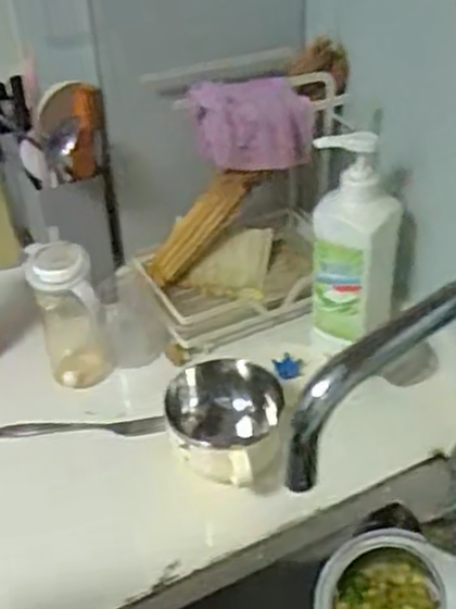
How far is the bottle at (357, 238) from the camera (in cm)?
85.7
